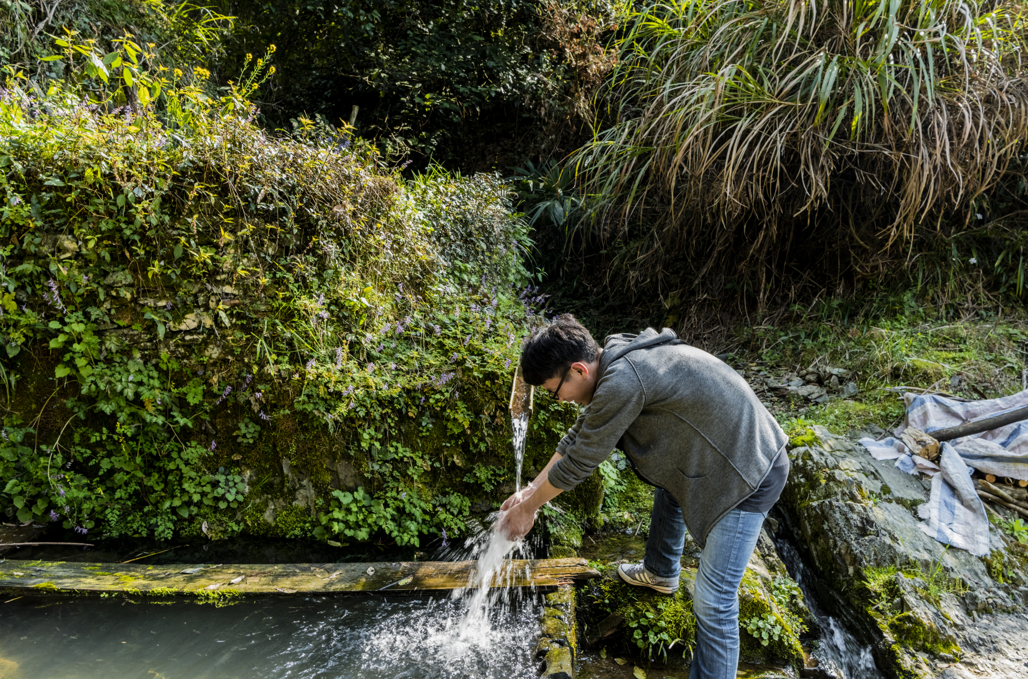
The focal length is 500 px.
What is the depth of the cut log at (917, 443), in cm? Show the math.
Endpoints: (901, 433), (939, 453)
Real size ≈ 28.0 cm
Size in pixels = √((939 - 901)² + (453 - 433)²) = 43 px
Depth = focal length × real size / size in pixels = 500 × 28.0 / 43 = 325.6 cm
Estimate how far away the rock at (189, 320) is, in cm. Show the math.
Endpoints: (170, 325), (212, 320)
Real size ≈ 23.4 cm
Size in pixels = √((212 - 170)² + (325 - 320)²) = 42 px
Depth = focal length × real size / size in pixels = 500 × 23.4 / 42 = 278.6 cm
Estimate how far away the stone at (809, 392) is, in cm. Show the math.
Endpoints: (791, 392), (826, 392)
Real size ≈ 31.3 cm
Size in pixels = 826 - 791 = 35 px
Depth = focal length × real size / size in pixels = 500 × 31.3 / 35 = 447.1 cm
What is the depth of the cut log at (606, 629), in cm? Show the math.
Endpoints: (585, 641), (622, 617)
Real size ≈ 19.8 cm
Size in pixels = √((622 - 585)² + (641 - 617)²) = 44 px
Depth = focal length × real size / size in pixels = 500 × 19.8 / 44 = 225.0 cm
